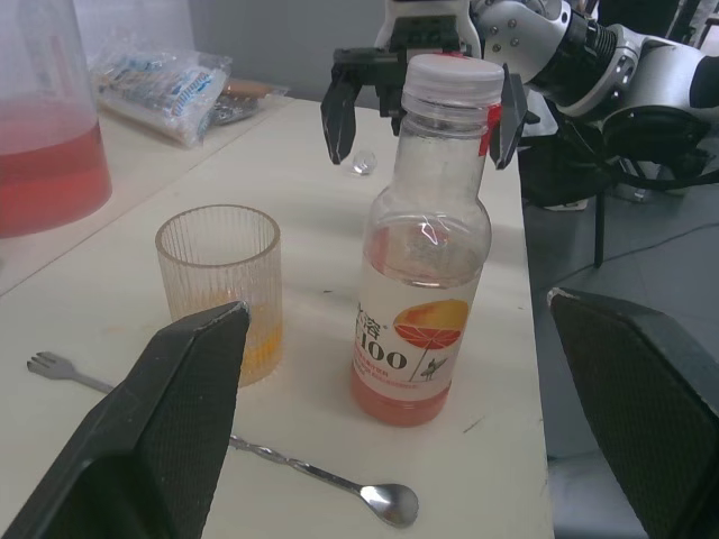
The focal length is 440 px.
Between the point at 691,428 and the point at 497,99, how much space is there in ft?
0.479

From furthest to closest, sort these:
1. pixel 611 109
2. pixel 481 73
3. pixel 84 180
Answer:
pixel 84 180 > pixel 611 109 > pixel 481 73

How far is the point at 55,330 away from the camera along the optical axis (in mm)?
309

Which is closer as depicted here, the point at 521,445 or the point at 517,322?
the point at 521,445

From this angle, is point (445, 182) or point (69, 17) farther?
point (69, 17)

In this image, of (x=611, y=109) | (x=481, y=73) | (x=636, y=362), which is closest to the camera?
(x=636, y=362)

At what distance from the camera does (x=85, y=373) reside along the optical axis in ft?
0.917

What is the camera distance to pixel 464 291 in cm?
21.0

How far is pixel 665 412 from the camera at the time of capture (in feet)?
0.211

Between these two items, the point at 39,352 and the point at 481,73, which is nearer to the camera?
the point at 481,73

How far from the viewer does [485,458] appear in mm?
249

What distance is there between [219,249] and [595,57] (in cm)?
28.5

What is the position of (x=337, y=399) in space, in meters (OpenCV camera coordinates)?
(-0.012, 0.082, 0.278)

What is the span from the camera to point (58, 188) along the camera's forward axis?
39.2 cm

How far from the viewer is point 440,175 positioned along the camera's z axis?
7.49 inches

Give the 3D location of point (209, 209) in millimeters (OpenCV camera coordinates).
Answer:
(-91, -36, 273)

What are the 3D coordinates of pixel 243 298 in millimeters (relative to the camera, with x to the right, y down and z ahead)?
(-61, 16, 239)

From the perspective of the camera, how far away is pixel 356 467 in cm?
24.1

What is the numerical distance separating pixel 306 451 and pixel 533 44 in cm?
29.7

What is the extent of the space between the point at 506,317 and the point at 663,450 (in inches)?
11.57

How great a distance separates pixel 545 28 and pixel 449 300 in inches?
8.24

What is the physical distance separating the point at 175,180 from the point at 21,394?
0.299 m

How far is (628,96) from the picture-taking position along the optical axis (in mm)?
308
